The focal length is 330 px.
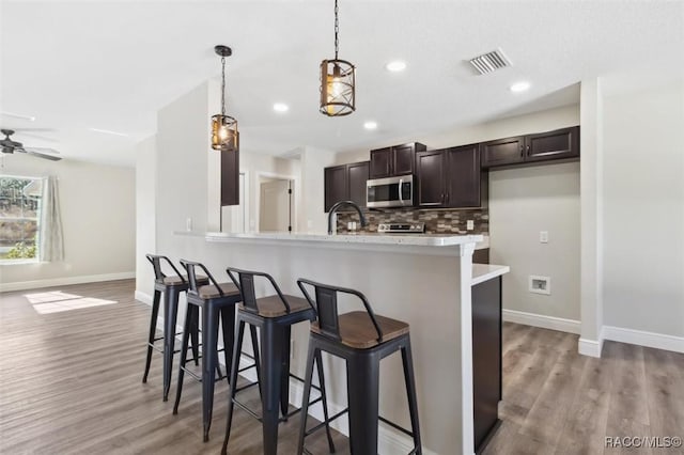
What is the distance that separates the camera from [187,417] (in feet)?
6.83

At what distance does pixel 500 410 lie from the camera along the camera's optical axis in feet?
6.92

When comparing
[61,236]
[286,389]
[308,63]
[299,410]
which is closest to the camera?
[299,410]

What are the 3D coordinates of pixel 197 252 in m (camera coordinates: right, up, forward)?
(-1.35, -0.23, 3.12)

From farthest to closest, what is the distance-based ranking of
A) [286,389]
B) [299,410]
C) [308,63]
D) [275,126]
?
1. [275,126]
2. [308,63]
3. [286,389]
4. [299,410]

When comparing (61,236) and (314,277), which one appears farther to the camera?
(61,236)

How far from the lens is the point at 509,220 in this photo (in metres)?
4.09

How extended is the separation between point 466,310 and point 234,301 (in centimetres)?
142

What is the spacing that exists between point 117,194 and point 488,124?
7.49 m

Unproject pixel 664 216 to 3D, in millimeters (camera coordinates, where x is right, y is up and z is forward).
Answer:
(3025, 105, 3135)

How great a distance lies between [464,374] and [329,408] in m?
0.90

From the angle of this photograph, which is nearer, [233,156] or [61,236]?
[233,156]

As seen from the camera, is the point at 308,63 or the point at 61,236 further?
the point at 61,236

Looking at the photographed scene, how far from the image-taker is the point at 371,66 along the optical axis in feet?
8.96

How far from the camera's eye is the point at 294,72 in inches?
112

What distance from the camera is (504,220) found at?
412 cm

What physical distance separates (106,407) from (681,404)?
3728mm

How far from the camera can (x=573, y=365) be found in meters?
2.78

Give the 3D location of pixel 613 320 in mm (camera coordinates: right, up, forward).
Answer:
(2759, -948, 3387)

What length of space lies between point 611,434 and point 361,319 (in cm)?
162

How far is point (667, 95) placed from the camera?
10.2ft

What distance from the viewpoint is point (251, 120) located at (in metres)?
4.18

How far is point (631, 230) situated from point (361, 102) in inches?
118
